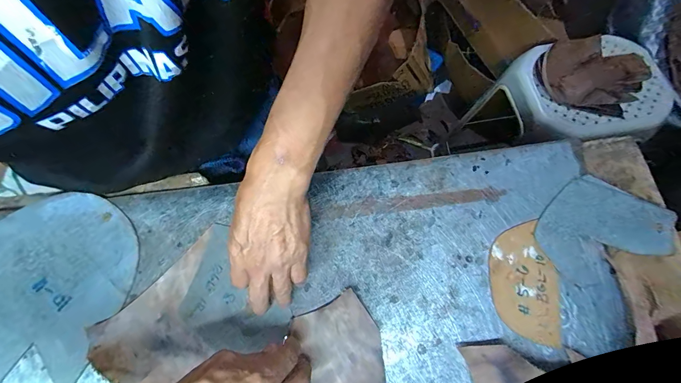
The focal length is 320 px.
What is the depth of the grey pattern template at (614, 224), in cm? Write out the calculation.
Endpoints: (535, 232), (675, 232)
Real span ≈ 15.8 cm
Span in the image = 675 − 535 = 140 px
Distance from the camera = focal length × real span ÷ span in the image = 320 × 15.8 ÷ 140 = 36.1 cm
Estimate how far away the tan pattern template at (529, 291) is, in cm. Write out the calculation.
Endpoints: (534, 219), (547, 346)
Real span ≈ 14.2 cm
Span in the image = √((547 − 534)² + (346 − 219)²) = 128 px
Distance from the camera = focal length × real span ÷ span in the image = 320 × 14.2 ÷ 128 = 35.5 cm
